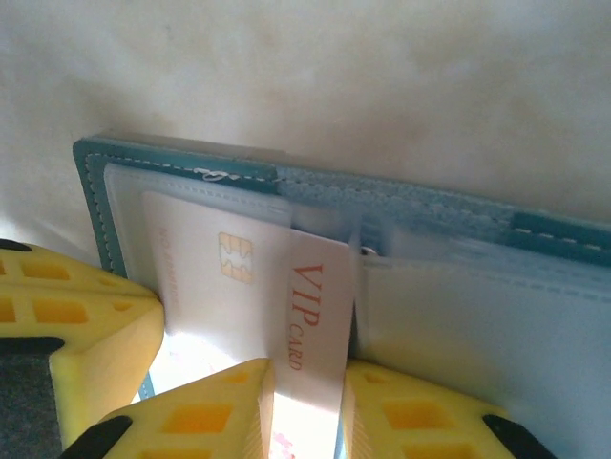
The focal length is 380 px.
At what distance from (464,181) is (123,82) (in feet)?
0.241

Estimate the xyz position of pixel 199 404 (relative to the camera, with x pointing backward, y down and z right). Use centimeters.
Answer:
(-7.0, 3.2, -2.0)

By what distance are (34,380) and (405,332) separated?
6.7cm

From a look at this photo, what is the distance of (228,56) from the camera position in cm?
6.9

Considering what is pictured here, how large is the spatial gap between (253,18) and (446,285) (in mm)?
57

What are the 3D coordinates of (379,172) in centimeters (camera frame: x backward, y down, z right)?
(-6.7, -1.1, 1.3)

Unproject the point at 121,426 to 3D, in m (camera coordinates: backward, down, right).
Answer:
(-0.061, 0.032, -0.030)

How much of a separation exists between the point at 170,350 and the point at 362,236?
73 millimetres

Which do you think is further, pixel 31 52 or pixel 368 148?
pixel 31 52

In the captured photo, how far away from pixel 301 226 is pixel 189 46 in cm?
4.1

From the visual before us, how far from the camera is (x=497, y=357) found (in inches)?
2.68

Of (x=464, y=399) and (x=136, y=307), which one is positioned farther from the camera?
(x=136, y=307)

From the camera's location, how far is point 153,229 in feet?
0.300

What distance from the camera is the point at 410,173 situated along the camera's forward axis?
6.5 centimetres

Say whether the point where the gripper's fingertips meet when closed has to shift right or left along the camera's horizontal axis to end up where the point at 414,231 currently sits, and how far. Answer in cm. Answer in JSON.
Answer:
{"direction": "right", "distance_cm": 1.8}

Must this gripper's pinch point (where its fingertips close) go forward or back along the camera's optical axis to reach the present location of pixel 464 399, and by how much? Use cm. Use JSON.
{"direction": "back", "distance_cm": 2.6}

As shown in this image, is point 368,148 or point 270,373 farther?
point 270,373

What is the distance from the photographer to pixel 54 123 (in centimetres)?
9.7

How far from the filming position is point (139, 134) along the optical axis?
0.087m

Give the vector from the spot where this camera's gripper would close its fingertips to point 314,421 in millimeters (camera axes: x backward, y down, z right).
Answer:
(0, 12, 2)

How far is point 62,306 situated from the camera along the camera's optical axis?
3.15 inches

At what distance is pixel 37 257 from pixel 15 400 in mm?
43

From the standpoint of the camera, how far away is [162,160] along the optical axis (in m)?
0.083

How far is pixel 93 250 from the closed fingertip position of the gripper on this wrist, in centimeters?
7.6

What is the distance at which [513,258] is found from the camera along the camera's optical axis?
0.061m
